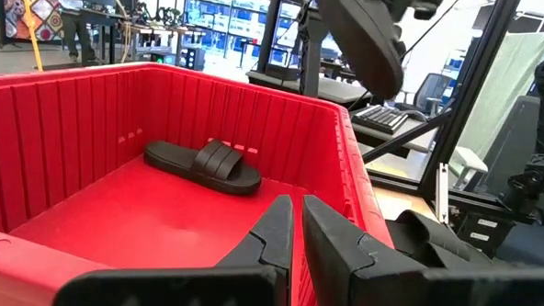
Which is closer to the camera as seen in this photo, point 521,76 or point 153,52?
point 521,76

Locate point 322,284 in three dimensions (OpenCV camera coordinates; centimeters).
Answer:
(1.4, 3.6, 8.1)

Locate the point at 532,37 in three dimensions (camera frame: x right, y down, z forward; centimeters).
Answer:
(289.2, -128.5, 329.1)

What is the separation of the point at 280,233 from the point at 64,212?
466 mm

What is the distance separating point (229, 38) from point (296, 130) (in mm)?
5448

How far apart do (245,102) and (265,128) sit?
68 mm

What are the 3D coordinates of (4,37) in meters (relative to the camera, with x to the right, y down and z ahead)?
(-4.393, -1.899, 4.798)

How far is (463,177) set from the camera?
156.4 centimetres

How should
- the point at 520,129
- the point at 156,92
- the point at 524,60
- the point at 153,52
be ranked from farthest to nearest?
the point at 153,52, the point at 524,60, the point at 520,129, the point at 156,92

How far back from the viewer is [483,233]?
807 mm

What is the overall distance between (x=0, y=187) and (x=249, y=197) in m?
0.36

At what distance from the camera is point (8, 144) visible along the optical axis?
34.3 centimetres

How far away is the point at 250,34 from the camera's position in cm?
552.0

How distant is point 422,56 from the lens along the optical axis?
488.0 centimetres

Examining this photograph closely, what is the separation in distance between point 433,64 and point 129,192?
5.46 metres

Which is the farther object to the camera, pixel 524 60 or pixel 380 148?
pixel 524 60

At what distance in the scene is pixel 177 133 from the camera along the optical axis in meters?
0.66

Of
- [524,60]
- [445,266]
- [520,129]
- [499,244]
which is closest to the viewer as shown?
[445,266]

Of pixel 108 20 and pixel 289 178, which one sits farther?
pixel 108 20

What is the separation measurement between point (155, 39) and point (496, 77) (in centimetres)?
474.6

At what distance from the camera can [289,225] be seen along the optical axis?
81 millimetres

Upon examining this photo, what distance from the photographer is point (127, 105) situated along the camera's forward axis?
1.854ft

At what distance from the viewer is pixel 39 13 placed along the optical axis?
15.445 feet
